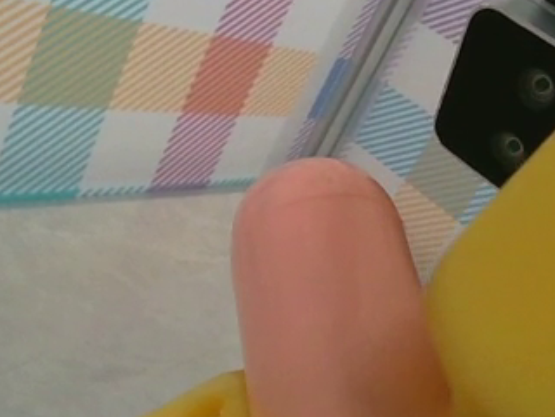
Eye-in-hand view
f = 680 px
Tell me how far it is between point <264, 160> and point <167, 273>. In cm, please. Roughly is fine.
29
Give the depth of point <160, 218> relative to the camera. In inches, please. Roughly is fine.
26
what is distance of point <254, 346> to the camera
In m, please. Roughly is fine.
0.07
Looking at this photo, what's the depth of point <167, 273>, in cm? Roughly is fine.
60
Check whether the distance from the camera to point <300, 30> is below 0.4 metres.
Nope
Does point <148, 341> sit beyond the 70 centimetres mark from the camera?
Nope
